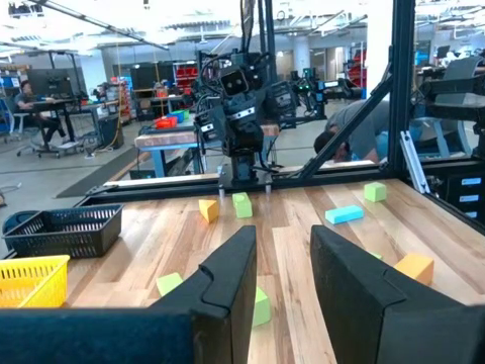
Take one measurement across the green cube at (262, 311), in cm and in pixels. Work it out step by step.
True size ≈ 3.4 cm
Edge pixels: (261, 323), (264, 292)
Size in the image = sqrt((264 - 261)^2 + (323 - 292)^2) = 31 px
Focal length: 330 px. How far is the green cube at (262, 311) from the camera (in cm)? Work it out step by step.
Distance = focal length * true size / size in the image = 330 * 3.4 / 31 = 36.2 cm
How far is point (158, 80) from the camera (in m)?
4.68
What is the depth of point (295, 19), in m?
4.03
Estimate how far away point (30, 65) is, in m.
4.69
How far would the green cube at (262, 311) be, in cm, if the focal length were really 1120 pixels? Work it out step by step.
Distance = focal length * true size / size in the image = 1120 * 3.4 / 31 = 122.8 cm
